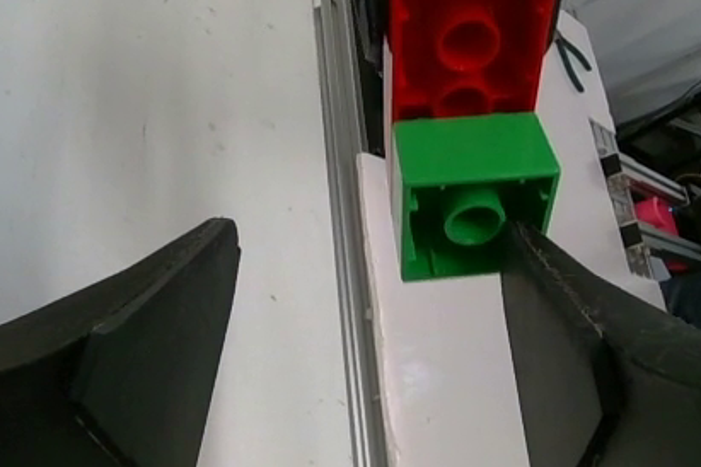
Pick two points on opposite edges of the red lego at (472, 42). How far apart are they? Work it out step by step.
Real span ≈ 3.2 cm
Edges: (392, 47), (548, 38)
Span in the image = √((548 - 392)² + (47 - 38)²) = 156 px
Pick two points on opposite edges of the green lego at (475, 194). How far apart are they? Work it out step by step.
Real span ≈ 3.5 cm
Edges: (470, 116), (481, 272)
Span in the image = √((481 - 470)² + (272 - 116)²) = 156 px
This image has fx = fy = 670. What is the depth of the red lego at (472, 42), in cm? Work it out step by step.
Depth = focal length · real span / span in the image = 670 · 3.2 / 156 = 13.7 cm
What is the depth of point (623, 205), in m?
0.958
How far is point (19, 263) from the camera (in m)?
0.339
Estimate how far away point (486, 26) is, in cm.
13.0
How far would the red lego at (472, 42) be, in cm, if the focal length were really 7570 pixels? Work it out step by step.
Depth = focal length · real span / span in the image = 7570 · 3.2 / 156 = 155.3 cm
